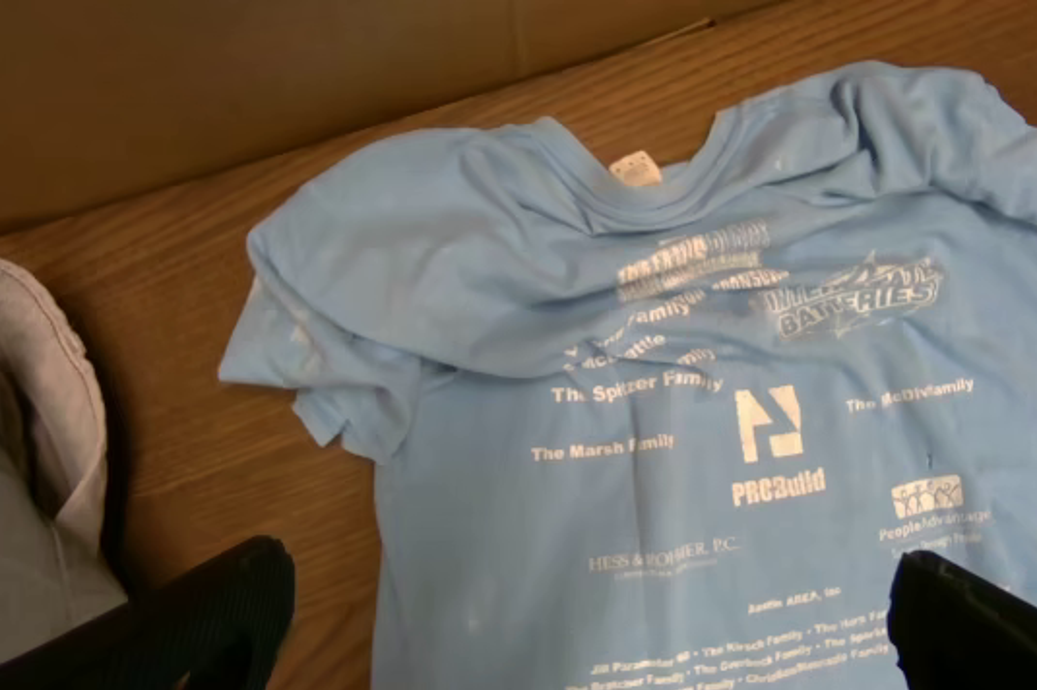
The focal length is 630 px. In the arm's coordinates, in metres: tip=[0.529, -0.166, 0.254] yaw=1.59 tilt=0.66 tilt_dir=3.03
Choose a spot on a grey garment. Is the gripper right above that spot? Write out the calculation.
Grey garment: at (43, 582)
Spot straight below the gripper: (545, 504)
Gap right in the picture ≈ -0.202 m
Gap up in the picture ≈ -0.029 m
Picture right, in the arm's axes = (cos(yaw), sin(yaw)) = (cos(1.59), sin(1.59)) = (-0.019, 1.000)
Picture up, in the arm's axes = (-sin(yaw), cos(yaw)) = (-1.000, -0.019)
Move = gap right × picture right + gap up × picture up = -0.202 × (-0.019, 1.000) + (-0.029) × (-1.000, -0.019) = (0.033, -0.201) m
Goal = tip + move = (0.529, -0.166) + (0.033, -0.201) = (0.562, -0.367) m
Length of the move = √(0.033² + (-0.201)²) = 0.204 m
Lined up (within 0.02 m)? 0.204 ≥ 0.02, so no
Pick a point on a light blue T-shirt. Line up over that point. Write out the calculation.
Light blue T-shirt: at (733, 378)
Spot straight below the gripper: (545, 504)
Gap right in the picture ≈ 0.108 m
Gap up in the picture ≈ 0.072 m
Picture right, in the arm's axes = (cos(yaw), sin(yaw)) = (cos(1.59), sin(1.59)) = (-0.019, 1.000)
Picture up, in the arm's axes = (-sin(yaw), cos(yaw)) = (-1.000, -0.019)
Move = gap right × picture right + gap up × picture up = 0.108 × (-0.019, 1.000) + 0.072 × (-1.000, -0.019) = (-0.074, 0.107) m
Goal = tip + move = (0.529, -0.166) + (-0.074, 0.107) = (0.455, -0.059) m
Length of the move = √((-0.074)² + 0.107²) = 0.130 m
Lined up before moving (within 0.02 m)? 0.130 ≥ 0.02, so no
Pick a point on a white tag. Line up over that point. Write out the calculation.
White tag: at (634, 167)
Spot straight below the gripper: (545, 504)
Gap right in the picture ≈ 0.048 m
Gap up in the picture ≈ 0.192 m
Picture right, in the arm's axes = (cos(yaw), sin(yaw)) = (cos(1.59), sin(1.59)) = (-0.019, 1.000)
Picture up, in the arm's axes = (-sin(yaw), cos(yaw)) = (-1.000, -0.019)
Move = gap right × picture right + gap up × picture up = 0.048 × (-0.019, 1.000) + 0.192 × (-1.000, -0.019) = (-0.193, 0.044) m
Goal = tip + move = (0.529, -0.166) + (-0.193, 0.044) = (0.336, -0.122) m
Length of the move = √((-0.193)² + 0.044²) = 0.198 m
Lined up before moving (within 0.02 m)? 0.198 ≥ 0.02, so no
